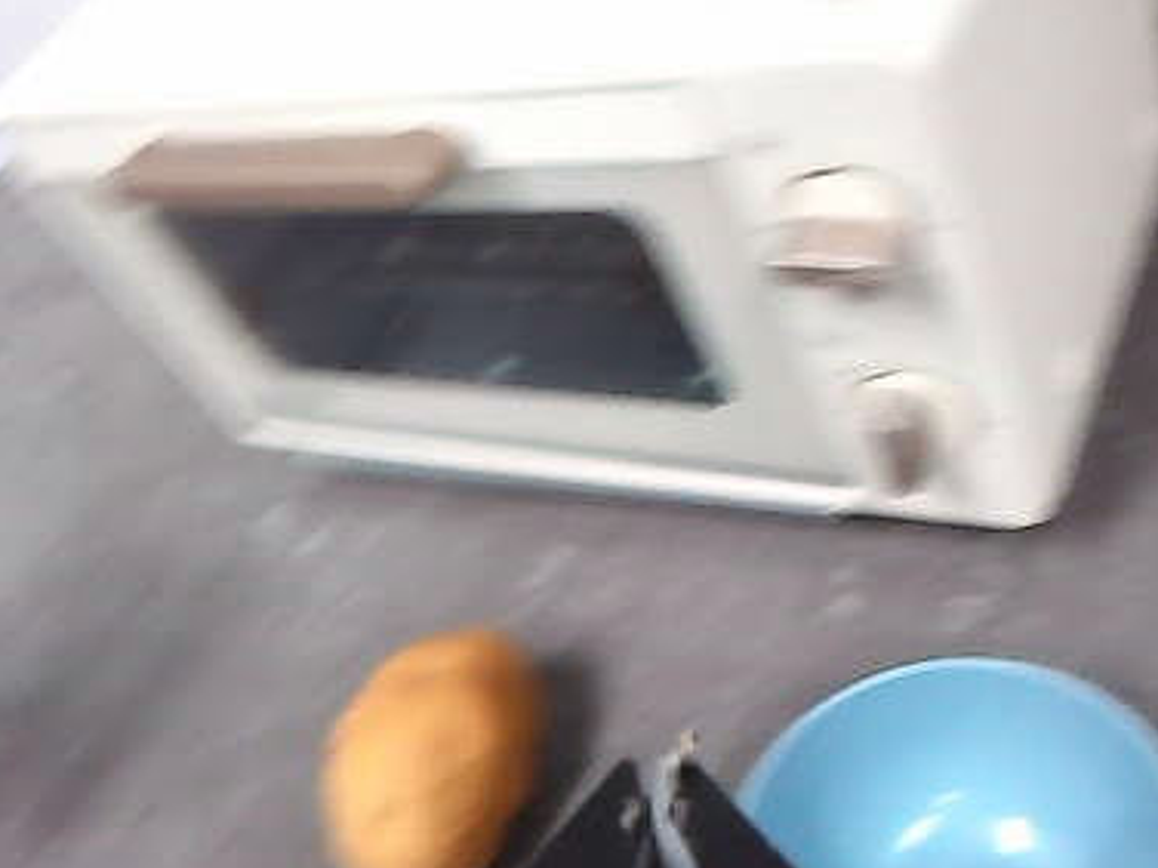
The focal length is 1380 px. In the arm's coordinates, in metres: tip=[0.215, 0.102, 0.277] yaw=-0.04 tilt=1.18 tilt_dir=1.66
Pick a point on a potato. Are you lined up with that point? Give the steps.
Potato: at (429, 761)
Spot straight below the gripper: below the picture
Error right in the picture ≈ -0.139 m
Error up in the picture ≈ 0.184 m
Picture right, in the arm's axes = (cos(yaw), sin(yaw)) = (cos(-0.04), sin(-0.04)) = (0.999, -0.040)
Picture up, in the arm's axes = (-sin(yaw), cos(yaw)) = (0.040, 0.999)
Move = error right × picture right + error up × picture up = -0.139 × (0.999, -0.040) + 0.184 × (0.040, 0.999) = (-0.132, 0.189) m
Goal = tip + move = (0.215, 0.102) + (-0.132, 0.189) = (0.083, 0.291) m
Distance to move = √((-0.132)² + 0.189²) = 0.231 m
Lined up (within 0.02 m)? 0.231 ≥ 0.02, so no
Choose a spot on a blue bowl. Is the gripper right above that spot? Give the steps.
Blue bowl: at (990, 817)
Spot straight below the gripper: below the picture
Error right in the picture ≈ 0.028 m
Error up in the picture ≈ 0.152 m
Picture right, in the arm's axes = (cos(yaw), sin(yaw)) = (cos(-0.04), sin(-0.04)) = (0.999, -0.040)
Picture up, in the arm's axes = (-sin(yaw), cos(yaw)) = (0.040, 0.999)
Move = error right × picture right + error up × picture up = 0.028 × (0.999, -0.040) + 0.152 × (0.040, 0.999) = (0.034, 0.151) m
Goal = tip + move = (0.215, 0.102) + (0.034, 0.151) = (0.249, 0.253) m
Distance to move = √(0.034² + 0.151²) = 0.155 m
Lined up (within 0.02 m)? 0.155 ≥ 0.02, so no
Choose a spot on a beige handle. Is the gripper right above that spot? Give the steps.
Beige handle: at (374, 170)
Spot straight below the gripper: below the picture
Error right in the picture ≈ -0.105 m
Error up in the picture ≈ 0.277 m
Picture right, in the arm's axes = (cos(yaw), sin(yaw)) = (cos(-0.04), sin(-0.04)) = (0.999, -0.040)
Picture up, in the arm's axes = (-sin(yaw), cos(yaw)) = (0.040, 0.999)
Move = error right × picture right + error up × picture up = -0.105 × (0.999, -0.040) + 0.277 × (0.040, 0.999) = (-0.094, 0.281) m
Goal = tip + move = (0.215, 0.102) + (-0.094, 0.281) = (0.121, 0.383) m
Distance to move = √((-0.094)² + 0.281²) = 0.296 m
Lined up (within 0.02 m)? 0.296 ≥ 0.02, so no
